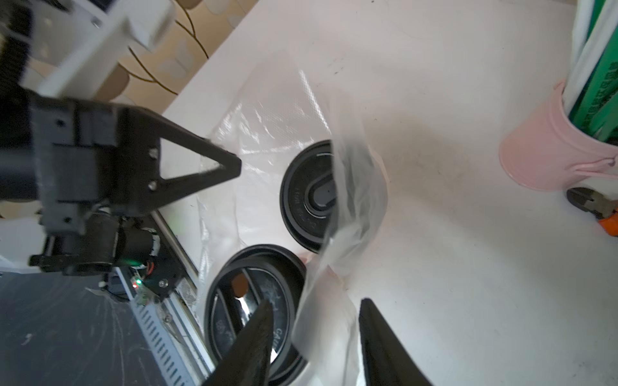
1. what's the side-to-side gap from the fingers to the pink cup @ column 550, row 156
9.6 in to the right
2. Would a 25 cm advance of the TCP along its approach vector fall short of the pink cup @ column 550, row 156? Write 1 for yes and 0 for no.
0
